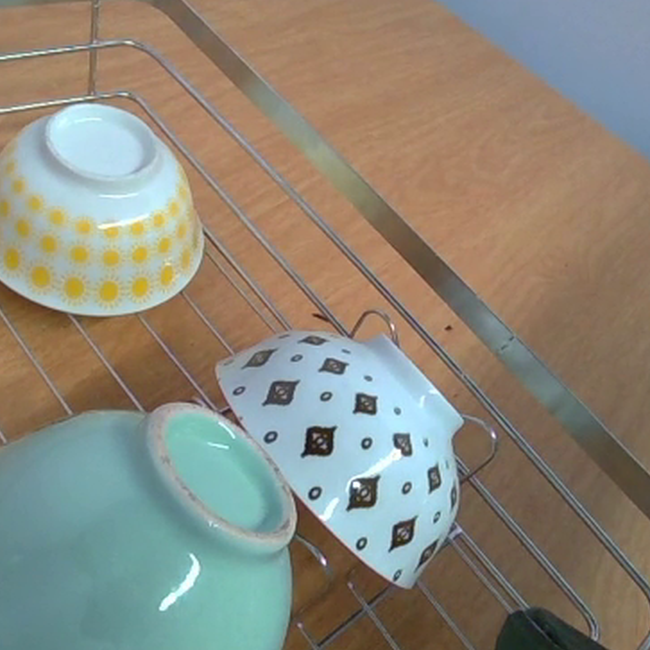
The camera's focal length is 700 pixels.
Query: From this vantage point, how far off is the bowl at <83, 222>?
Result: roughly 32.0 cm
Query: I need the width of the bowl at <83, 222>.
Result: roughly 10.5 cm
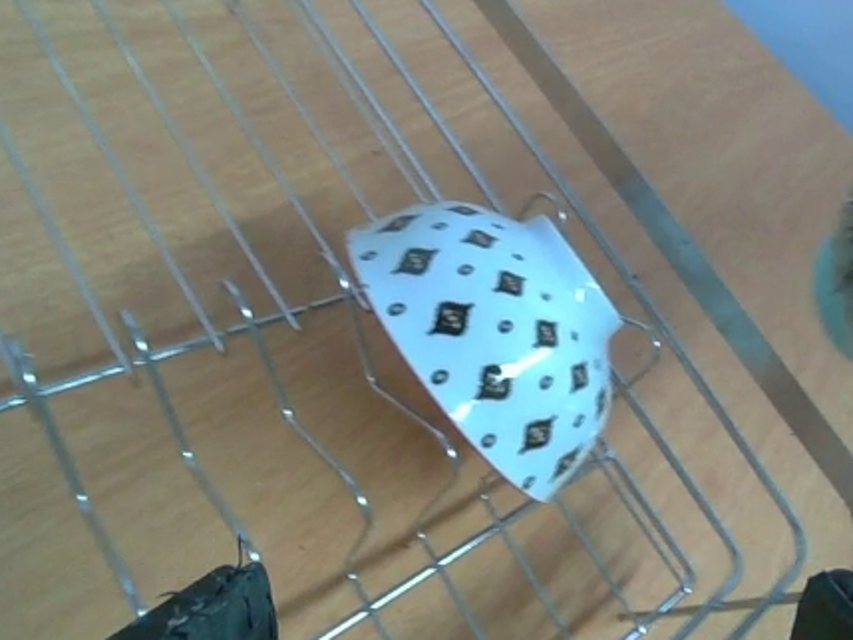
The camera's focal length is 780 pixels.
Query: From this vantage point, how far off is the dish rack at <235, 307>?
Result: roughly 31.5 cm
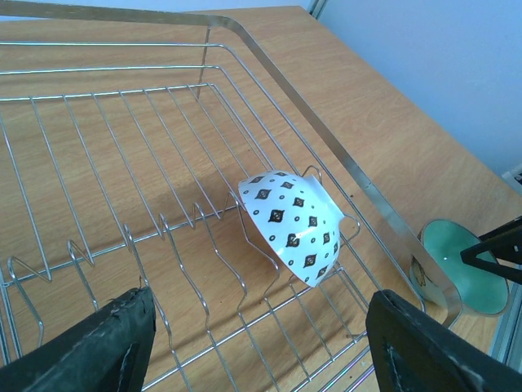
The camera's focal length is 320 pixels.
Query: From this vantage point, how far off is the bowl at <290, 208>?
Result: roughly 24.8 cm
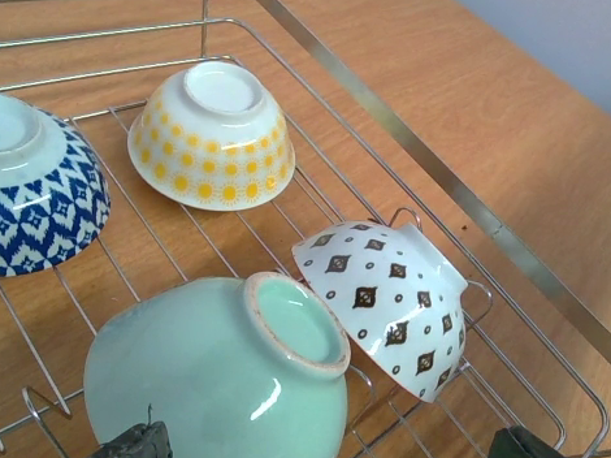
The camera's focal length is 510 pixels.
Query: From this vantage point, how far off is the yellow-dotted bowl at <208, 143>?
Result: roughly 32.6 cm
